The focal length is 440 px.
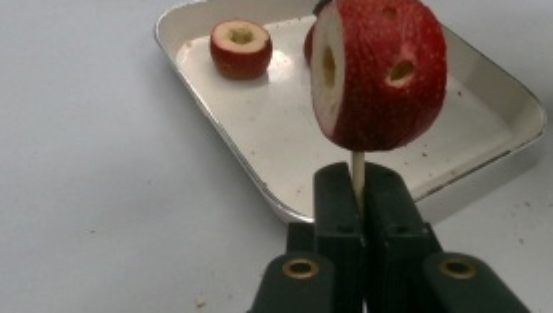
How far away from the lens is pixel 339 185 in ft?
0.302

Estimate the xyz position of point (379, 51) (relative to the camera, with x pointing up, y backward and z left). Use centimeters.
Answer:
(1.7, -6.9, -1.7)

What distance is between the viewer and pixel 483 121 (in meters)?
0.213

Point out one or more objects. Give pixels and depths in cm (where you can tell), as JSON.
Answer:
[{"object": "cored red fruit", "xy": [377, 71], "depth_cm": 7.0}, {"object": "thin wooden skewer", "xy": [357, 169]}]

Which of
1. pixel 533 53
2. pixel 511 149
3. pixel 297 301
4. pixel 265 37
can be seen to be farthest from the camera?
pixel 533 53

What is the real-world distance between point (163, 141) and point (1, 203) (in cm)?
6.0

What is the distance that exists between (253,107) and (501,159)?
0.109 metres

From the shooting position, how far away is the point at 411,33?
0.228 ft

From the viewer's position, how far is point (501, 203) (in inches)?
7.07

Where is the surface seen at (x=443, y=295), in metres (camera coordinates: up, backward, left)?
(-0.020, -0.059, -0.024)

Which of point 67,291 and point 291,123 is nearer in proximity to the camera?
point 67,291

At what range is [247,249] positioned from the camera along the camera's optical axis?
152mm

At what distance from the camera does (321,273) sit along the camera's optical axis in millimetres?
67

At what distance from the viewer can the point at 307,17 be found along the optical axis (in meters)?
0.260

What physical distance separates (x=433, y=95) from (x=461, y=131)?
0.145m

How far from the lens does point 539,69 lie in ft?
0.854

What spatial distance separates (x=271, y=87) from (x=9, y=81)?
0.114 metres

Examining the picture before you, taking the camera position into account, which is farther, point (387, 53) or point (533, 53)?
point (533, 53)
